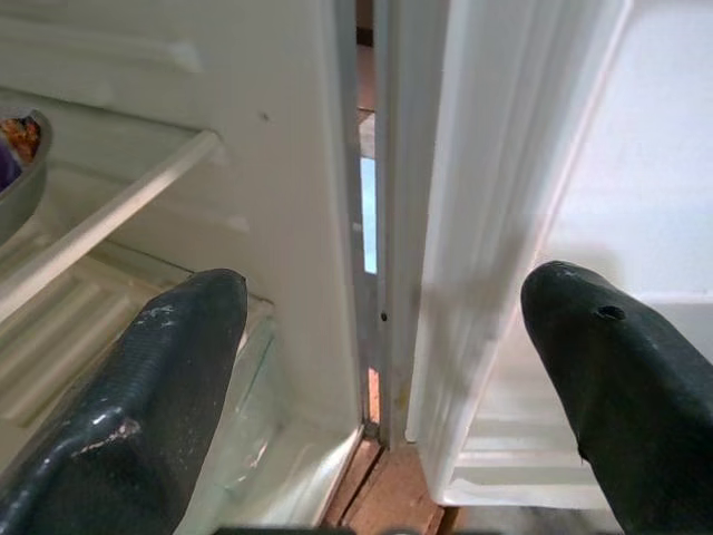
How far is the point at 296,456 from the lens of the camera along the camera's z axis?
0.55 m

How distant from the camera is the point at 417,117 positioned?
0.23 m

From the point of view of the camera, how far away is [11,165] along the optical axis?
0.23 meters

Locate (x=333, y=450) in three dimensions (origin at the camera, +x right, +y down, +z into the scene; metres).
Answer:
(-0.031, 0.228, 0.555)

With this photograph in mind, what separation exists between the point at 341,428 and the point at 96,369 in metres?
0.54

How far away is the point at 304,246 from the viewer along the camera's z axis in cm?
34.5

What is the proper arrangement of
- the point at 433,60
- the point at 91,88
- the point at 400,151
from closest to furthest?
1. the point at 433,60
2. the point at 400,151
3. the point at 91,88

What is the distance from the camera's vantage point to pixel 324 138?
0.869ft

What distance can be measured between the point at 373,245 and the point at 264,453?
13.64 inches

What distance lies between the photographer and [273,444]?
0.55 m

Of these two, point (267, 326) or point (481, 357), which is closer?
point (481, 357)

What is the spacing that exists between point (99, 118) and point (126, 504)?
0.33 m

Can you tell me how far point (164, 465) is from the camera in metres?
0.06

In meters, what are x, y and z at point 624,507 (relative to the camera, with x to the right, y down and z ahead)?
(0.042, 0.038, 0.070)

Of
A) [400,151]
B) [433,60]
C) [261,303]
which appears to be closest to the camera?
[433,60]

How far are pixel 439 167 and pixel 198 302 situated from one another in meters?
0.18

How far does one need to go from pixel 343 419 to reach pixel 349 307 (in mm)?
224

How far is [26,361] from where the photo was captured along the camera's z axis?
365 mm

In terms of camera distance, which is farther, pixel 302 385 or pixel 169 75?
pixel 302 385

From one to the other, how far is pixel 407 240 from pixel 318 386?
273 millimetres

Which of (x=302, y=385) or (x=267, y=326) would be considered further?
(x=302, y=385)

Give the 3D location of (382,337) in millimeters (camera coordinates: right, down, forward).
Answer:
(21, 63, 400)

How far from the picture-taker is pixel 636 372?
6.5 cm
